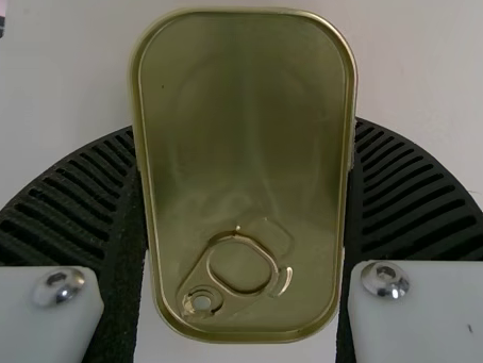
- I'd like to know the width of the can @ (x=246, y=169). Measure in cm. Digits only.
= 5.2
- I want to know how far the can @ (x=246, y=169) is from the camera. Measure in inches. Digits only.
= 4.2
